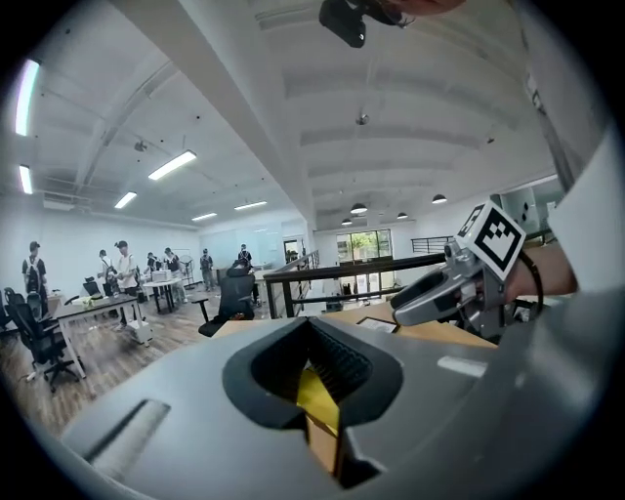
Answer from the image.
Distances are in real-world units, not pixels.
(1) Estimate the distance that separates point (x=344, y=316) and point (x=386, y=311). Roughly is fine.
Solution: around 270 millimeters
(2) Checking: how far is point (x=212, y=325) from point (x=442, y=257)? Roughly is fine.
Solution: around 2407 millimeters
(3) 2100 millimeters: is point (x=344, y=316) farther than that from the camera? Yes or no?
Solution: no
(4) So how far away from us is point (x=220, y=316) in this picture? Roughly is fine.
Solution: around 1663 millimeters
